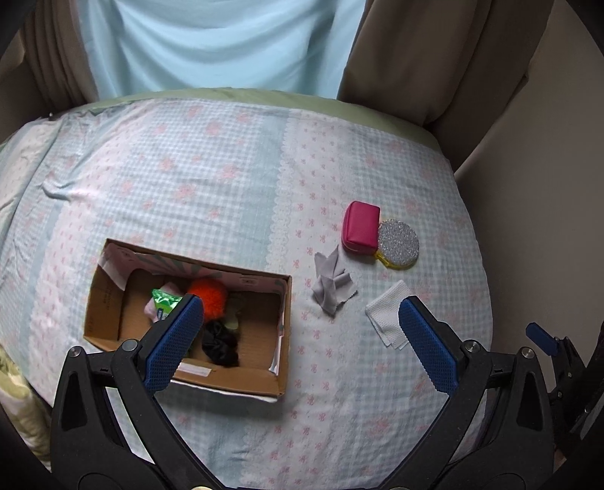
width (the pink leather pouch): 2.7 inches.
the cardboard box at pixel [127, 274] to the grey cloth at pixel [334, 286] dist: 15.3 inches.
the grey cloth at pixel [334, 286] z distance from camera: 15.8 inches.
